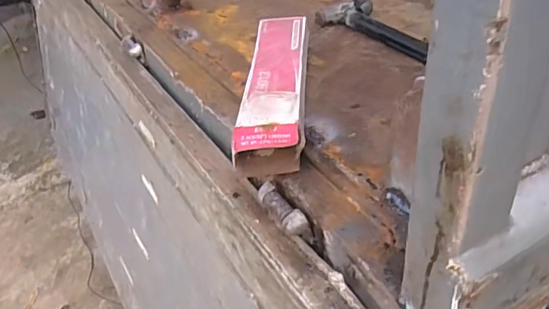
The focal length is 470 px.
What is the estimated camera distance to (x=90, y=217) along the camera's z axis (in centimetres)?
152.6

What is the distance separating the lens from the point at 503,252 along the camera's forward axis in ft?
1.03

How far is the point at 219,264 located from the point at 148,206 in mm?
346

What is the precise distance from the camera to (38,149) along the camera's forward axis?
2.46 meters

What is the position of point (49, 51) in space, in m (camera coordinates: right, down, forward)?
(-0.761, -0.349, 1.597)

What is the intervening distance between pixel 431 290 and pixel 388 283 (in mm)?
68

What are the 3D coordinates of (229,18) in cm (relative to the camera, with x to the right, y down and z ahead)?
(-8.5, -26.1, 90.2)

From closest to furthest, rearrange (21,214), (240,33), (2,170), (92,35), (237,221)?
(237,221)
(240,33)
(92,35)
(21,214)
(2,170)

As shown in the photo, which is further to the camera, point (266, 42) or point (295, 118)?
point (266, 42)

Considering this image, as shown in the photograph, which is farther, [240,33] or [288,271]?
[240,33]

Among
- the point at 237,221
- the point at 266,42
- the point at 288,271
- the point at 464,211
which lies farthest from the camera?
the point at 266,42

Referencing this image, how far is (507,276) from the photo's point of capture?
32.6 cm

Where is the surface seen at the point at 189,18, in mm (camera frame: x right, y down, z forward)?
(-165, -266, 917)

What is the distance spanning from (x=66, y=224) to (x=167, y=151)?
1.56 meters

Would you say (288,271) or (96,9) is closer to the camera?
(288,271)

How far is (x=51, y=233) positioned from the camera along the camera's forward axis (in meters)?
2.05

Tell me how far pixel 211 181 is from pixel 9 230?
1.90 metres

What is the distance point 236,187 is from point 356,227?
192 millimetres

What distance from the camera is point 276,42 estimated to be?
0.68m

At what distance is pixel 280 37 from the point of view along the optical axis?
0.69 m

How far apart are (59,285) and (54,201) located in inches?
18.68

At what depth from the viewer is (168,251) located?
869mm

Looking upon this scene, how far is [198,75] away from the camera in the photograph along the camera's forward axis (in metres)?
0.75
